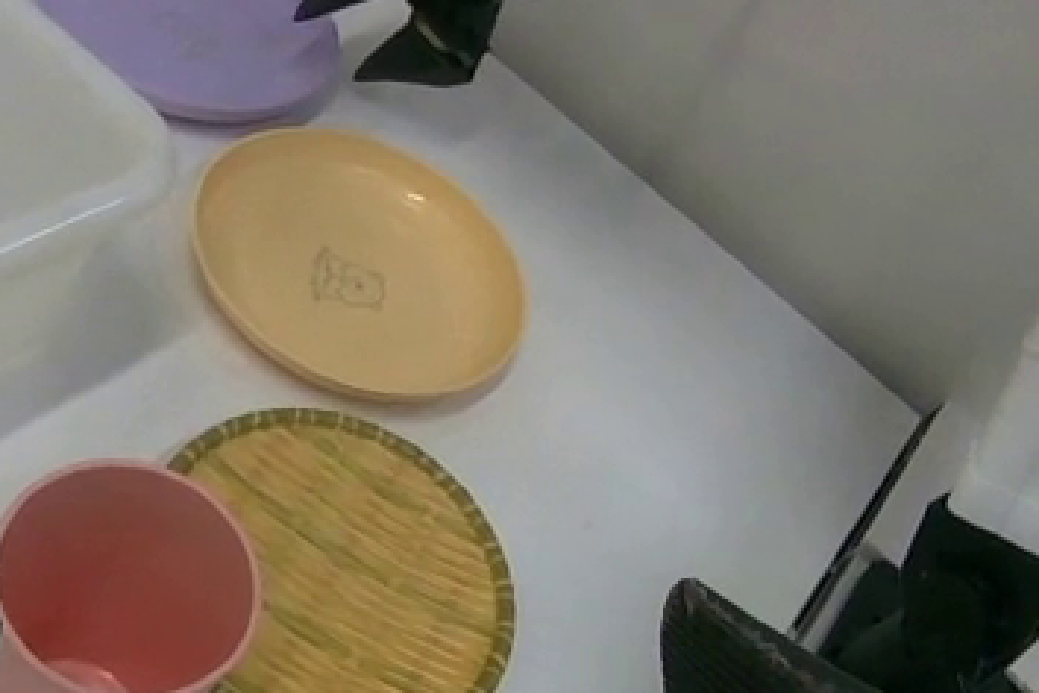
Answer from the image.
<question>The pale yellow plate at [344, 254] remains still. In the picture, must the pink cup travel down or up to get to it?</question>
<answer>up</answer>
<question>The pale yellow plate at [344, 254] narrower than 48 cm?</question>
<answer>yep</answer>
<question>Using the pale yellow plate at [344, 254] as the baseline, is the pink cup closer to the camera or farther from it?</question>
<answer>closer</answer>
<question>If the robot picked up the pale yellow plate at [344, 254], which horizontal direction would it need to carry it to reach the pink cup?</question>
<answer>left</answer>
